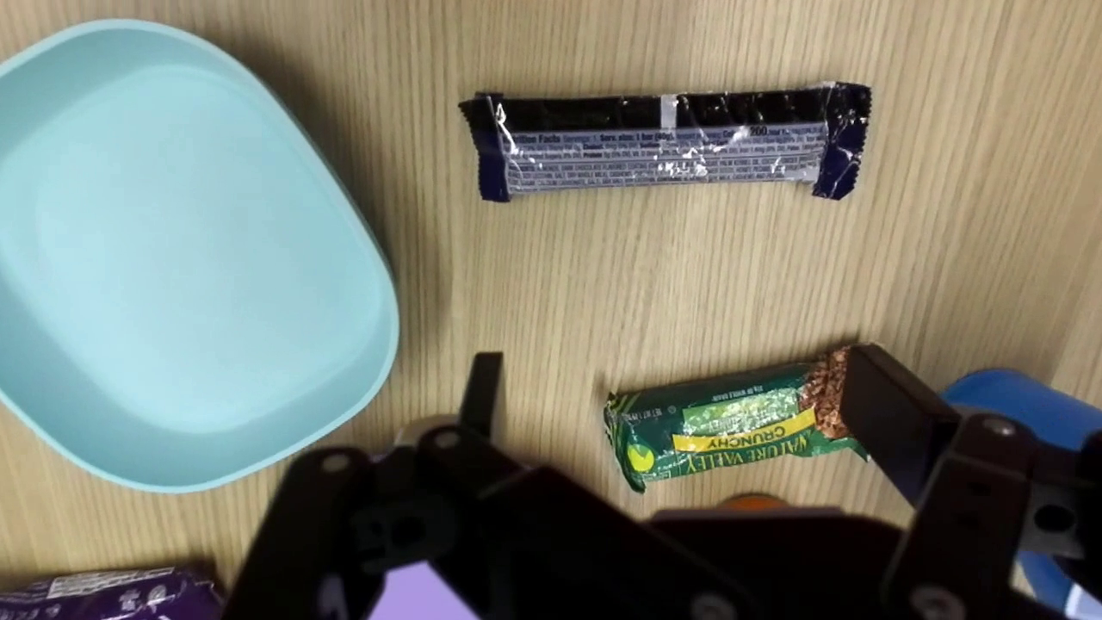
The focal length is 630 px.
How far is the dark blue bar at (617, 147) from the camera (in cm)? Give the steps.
True size ≈ 15.9 cm
Endpoints: (477, 152), (865, 140)
Size in the image = √((865 − 477)² + (152 − 140)²) = 388 px
Depth = focal length × true size ÷ size in the image = 630 × 15.9 ÷ 388 = 25.8 cm
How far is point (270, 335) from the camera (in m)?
0.302
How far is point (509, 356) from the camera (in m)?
0.306
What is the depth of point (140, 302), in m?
0.296
